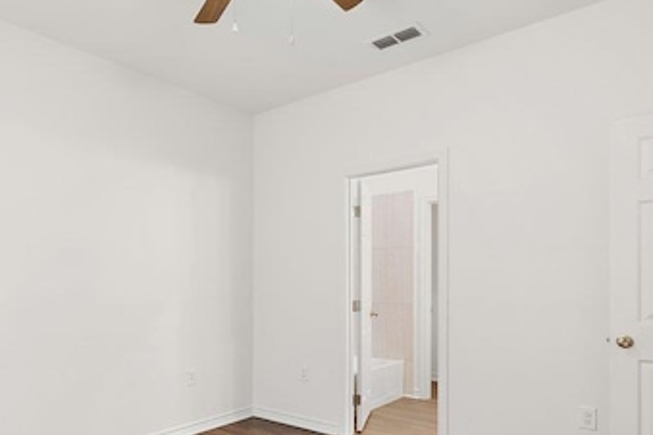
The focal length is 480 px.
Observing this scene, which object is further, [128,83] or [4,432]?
[128,83]

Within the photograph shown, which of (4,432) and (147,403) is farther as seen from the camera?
(147,403)

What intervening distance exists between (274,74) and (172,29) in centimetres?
93

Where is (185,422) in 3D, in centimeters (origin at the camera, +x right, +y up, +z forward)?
(-116, -168, 357)

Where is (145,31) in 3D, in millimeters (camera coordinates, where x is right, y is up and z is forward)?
(-1170, 1148, 3075)

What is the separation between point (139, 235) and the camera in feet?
11.3

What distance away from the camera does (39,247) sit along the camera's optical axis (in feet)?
9.16

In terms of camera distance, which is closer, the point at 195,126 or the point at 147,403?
the point at 147,403

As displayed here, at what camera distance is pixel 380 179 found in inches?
234

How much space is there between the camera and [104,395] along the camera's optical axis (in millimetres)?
3011

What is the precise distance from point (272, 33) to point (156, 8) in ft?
2.39

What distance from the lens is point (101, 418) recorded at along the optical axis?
9.71 ft

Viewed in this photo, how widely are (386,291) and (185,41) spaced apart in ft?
11.6

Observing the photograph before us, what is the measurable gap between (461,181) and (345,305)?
126 centimetres

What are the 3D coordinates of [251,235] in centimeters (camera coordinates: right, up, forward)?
(-75, -19, 449)

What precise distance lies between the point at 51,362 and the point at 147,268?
993 mm

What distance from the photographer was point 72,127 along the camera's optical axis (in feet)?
10.2

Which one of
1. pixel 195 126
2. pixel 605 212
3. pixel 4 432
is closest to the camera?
pixel 4 432

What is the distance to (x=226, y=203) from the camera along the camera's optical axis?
14.0ft

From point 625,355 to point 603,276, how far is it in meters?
0.45

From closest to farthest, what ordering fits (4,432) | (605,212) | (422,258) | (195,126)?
(4,432) → (605,212) → (195,126) → (422,258)

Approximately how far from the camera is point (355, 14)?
10.2 ft

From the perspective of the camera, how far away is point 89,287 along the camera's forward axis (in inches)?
119
